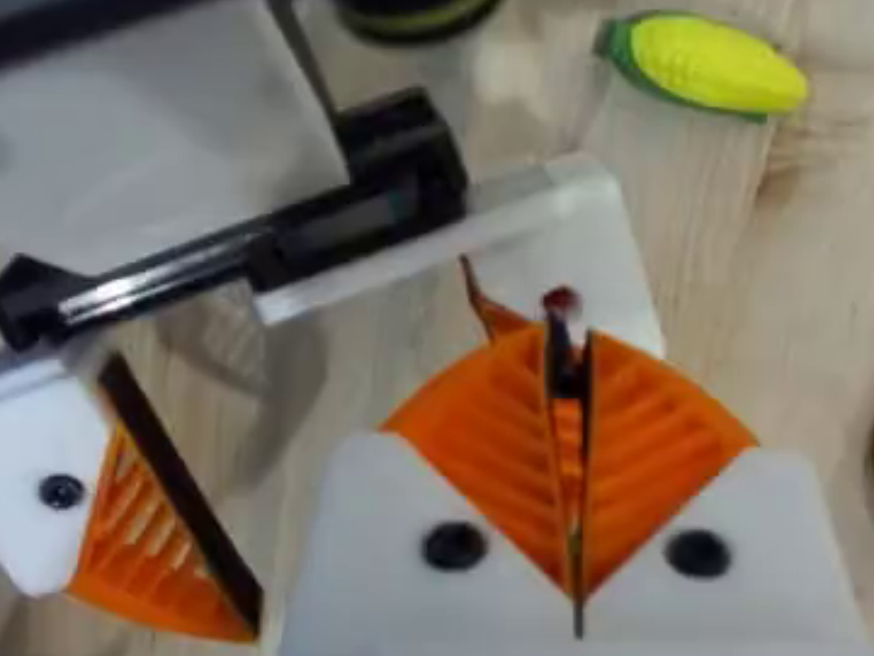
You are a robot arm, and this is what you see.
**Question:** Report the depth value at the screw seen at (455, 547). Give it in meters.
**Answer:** It's roughly 0.140m from the lens.

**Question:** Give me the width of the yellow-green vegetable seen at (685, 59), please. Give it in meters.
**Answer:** roughly 0.035m

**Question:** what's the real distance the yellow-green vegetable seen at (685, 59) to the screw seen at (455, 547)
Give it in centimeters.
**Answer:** Roughly 26.8cm.

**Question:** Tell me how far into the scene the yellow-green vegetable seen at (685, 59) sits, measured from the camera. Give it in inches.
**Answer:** It's 14.1in away.

